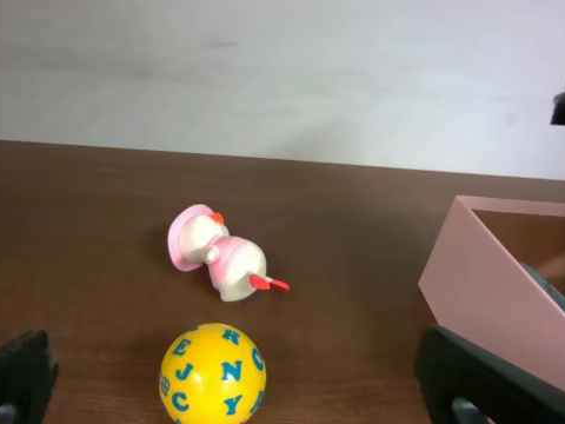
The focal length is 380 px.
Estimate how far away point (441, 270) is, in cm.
34.2
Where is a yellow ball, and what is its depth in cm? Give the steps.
Position in the image: (212, 372)
Edges: (160, 373), (265, 373)
Apparent size = 265 - 160 = 105 px
Real size ≈ 6.4 cm
Depth = focal length × real size / apparent size = 380 × 6.4 / 105 = 23.2 cm
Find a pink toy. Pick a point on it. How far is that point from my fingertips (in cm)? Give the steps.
Where the fingertips would meet: pixel (235, 348), depth ≈ 9.5 cm
Pink toy: pixel (203, 243), depth ≈ 35.1 cm
Forward = object depth - fingertip depth = 35.1 - 9.5 = 25.6 cm
Right of the fingertips ≈ -3.2 cm
Down from the fingertips ≈ -0.6 cm
Straight-line distance = √(forward² + right² + down²) = √(25.6² + (-3.2)² + (-0.6)²) = 25.8 cm
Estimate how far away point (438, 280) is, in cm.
34.7
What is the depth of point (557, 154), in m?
0.613
